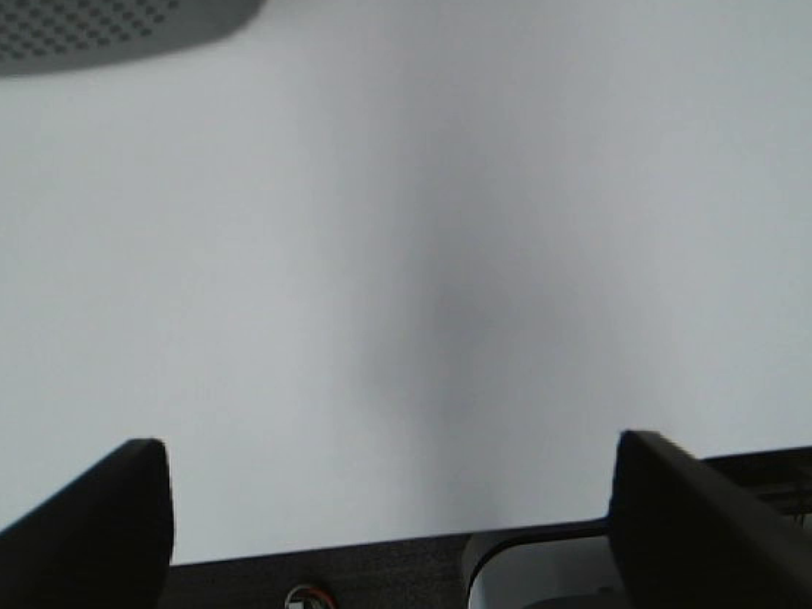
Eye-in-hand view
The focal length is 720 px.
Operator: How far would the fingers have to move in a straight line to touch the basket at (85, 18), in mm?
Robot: 275
